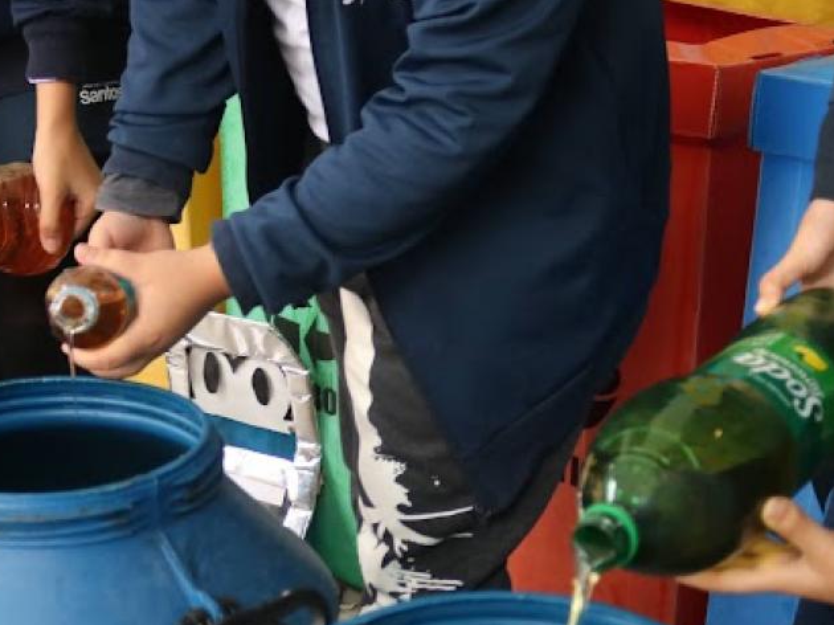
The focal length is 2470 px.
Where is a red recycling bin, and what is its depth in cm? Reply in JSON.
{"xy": [689, 268], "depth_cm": 194.0}
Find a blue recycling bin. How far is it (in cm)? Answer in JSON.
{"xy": [772, 233], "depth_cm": 184.4}
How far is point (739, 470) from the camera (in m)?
1.368
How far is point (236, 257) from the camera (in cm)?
154.1
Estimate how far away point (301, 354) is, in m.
2.222
